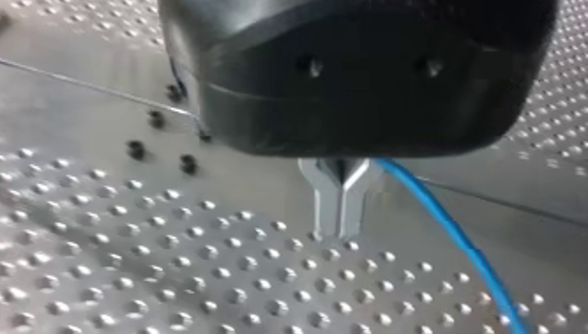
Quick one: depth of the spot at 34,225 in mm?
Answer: 257
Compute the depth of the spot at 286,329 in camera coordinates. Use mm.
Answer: 239
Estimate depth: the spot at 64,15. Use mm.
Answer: 397
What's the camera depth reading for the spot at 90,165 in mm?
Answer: 293
